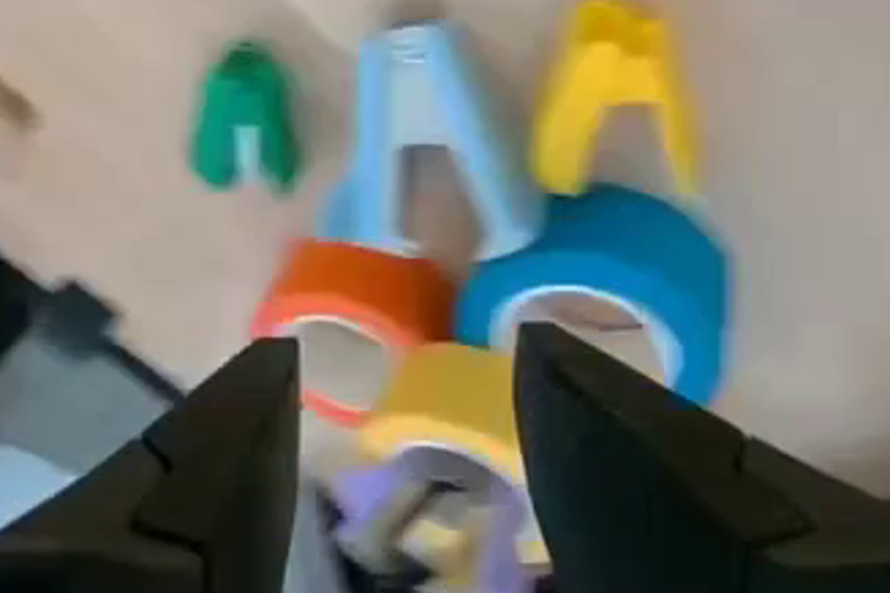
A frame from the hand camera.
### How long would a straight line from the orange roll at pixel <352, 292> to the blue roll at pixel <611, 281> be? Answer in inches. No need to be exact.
~3 inches.

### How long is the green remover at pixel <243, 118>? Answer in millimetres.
~36 millimetres.

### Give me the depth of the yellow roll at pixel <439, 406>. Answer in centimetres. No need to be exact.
~21 centimetres.

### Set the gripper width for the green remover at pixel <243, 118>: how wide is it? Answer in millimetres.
~25 millimetres.

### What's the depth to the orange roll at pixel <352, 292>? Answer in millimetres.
~237 millimetres.

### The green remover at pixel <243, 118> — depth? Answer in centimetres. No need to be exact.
~22 centimetres.

